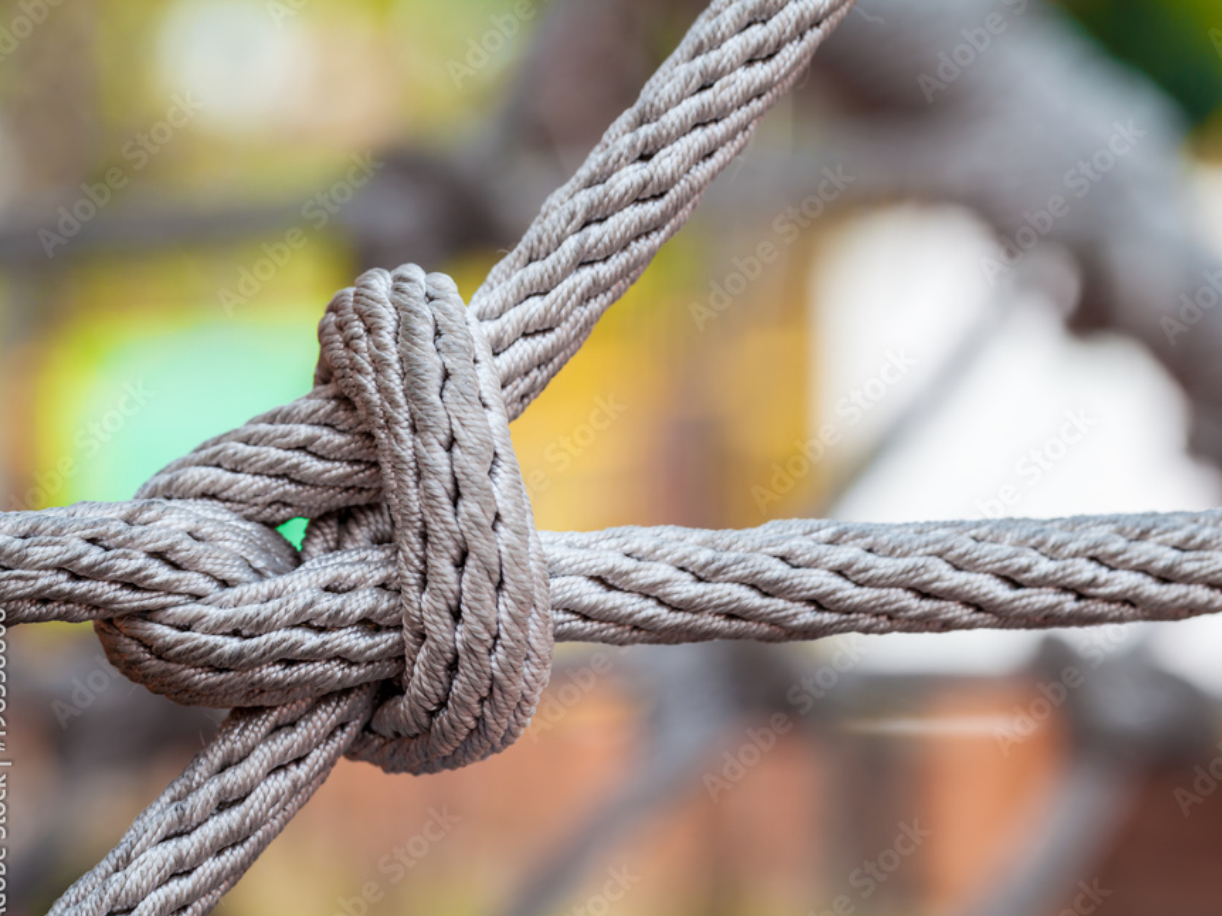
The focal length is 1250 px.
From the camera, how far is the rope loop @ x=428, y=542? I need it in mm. 178 mm
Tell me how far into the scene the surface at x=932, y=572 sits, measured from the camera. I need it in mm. 192 mm
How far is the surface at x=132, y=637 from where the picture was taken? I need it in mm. 181 mm
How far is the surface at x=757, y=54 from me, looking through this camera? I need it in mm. 193 mm
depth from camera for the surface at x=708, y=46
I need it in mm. 193 mm
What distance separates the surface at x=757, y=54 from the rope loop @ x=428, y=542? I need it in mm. 90 mm
